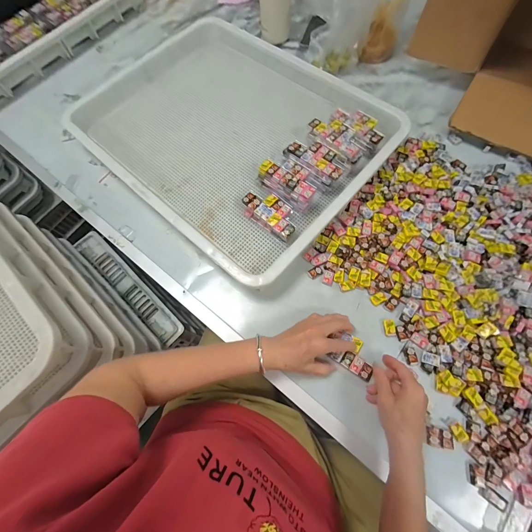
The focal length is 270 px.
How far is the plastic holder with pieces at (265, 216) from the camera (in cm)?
51.5
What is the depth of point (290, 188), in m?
0.498
